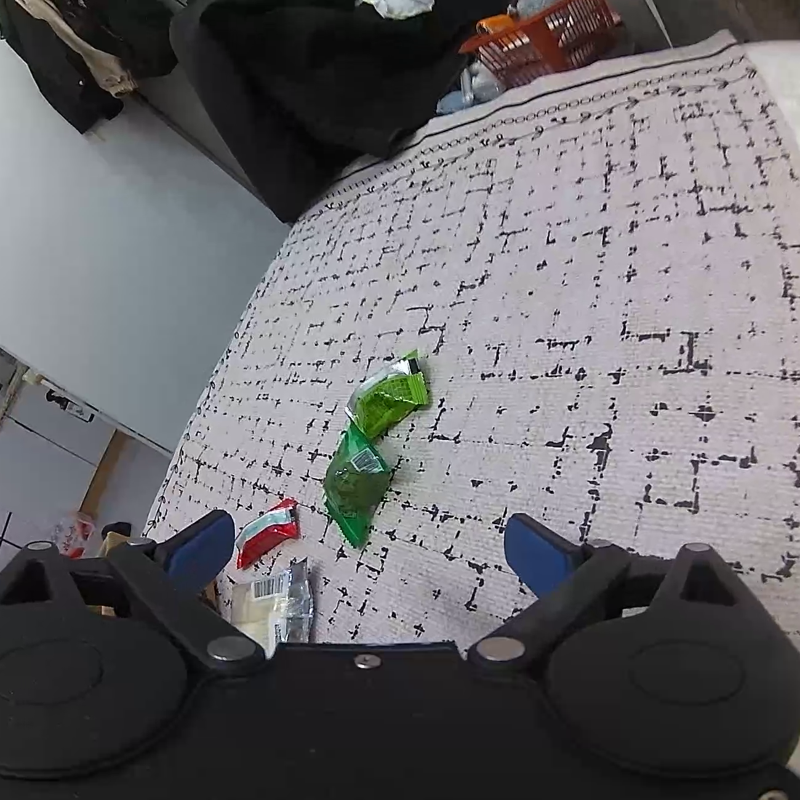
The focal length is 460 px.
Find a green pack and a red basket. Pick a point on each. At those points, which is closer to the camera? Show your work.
Green pack: pixel (356, 482), depth ≈ 26.0 cm
Red basket: pixel (506, 51), depth ≈ 38.5 cm
Compare the depths: 26.0 < 38.5
Answer: green pack
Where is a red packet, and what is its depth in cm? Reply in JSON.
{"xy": [277, 526], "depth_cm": 32.4}
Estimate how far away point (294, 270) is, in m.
0.543
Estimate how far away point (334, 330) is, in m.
0.411
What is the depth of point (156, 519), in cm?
50.8
